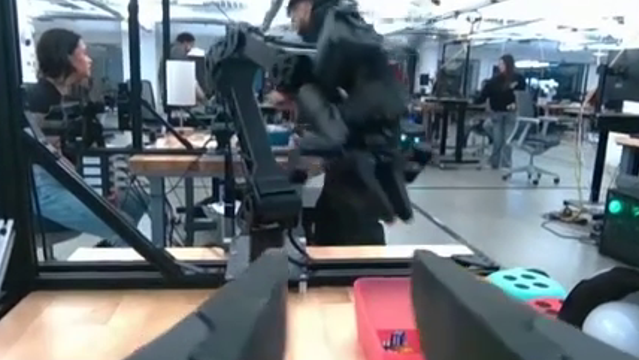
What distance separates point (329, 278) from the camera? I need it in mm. 752 mm
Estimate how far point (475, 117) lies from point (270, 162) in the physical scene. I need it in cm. 533.5 cm
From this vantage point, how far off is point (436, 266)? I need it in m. 0.094 m
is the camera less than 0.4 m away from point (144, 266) No
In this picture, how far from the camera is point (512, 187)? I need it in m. 5.201 m
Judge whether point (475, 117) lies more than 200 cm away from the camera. Yes
